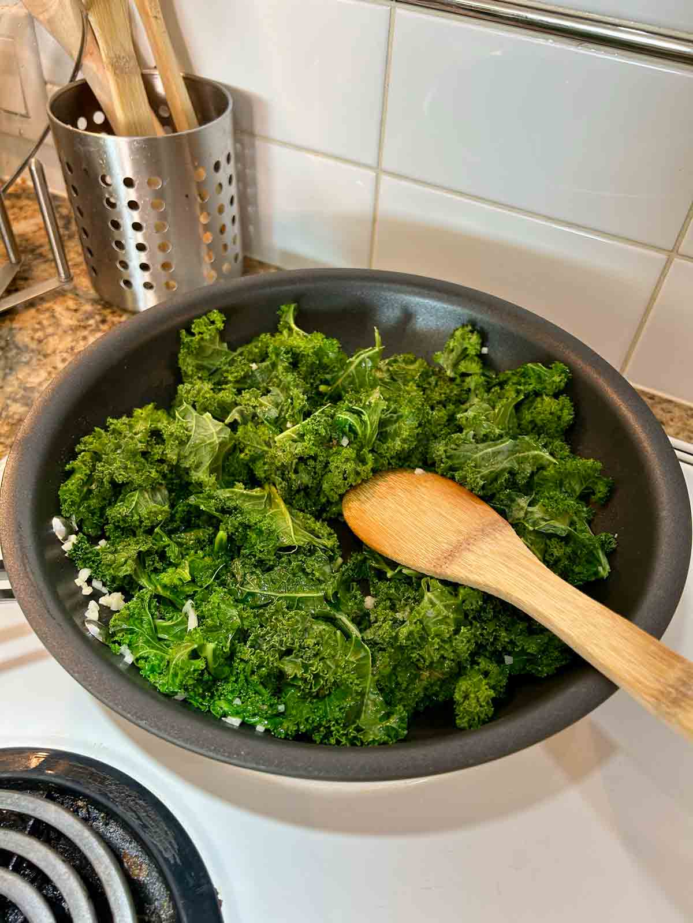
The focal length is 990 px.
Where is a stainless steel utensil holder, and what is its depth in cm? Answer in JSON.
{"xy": [152, 195], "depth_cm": 63.8}
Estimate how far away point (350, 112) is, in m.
0.651
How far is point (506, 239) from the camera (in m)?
0.652
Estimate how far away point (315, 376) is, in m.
0.616
